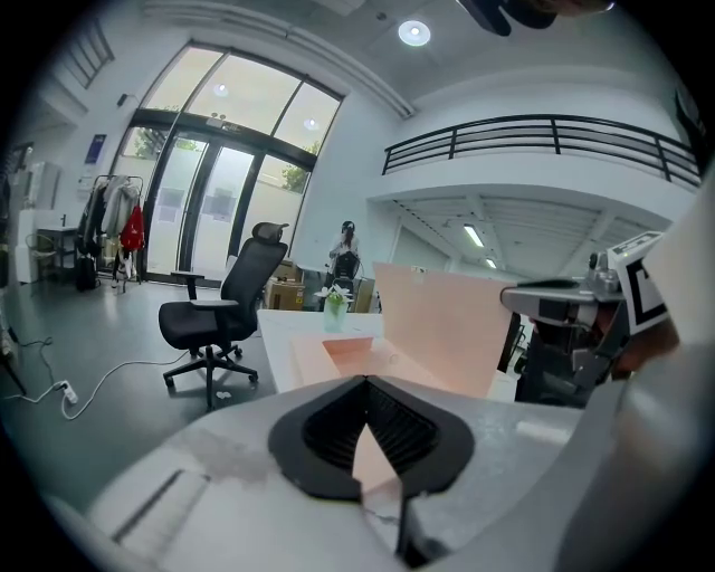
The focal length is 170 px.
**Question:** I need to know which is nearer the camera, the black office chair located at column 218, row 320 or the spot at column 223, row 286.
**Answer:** The closer one is the black office chair located at column 218, row 320.

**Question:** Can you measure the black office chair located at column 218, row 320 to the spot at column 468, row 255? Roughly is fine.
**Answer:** Around 6.6 m.

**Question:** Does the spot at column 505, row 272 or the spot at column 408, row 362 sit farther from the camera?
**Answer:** That's the spot at column 505, row 272.

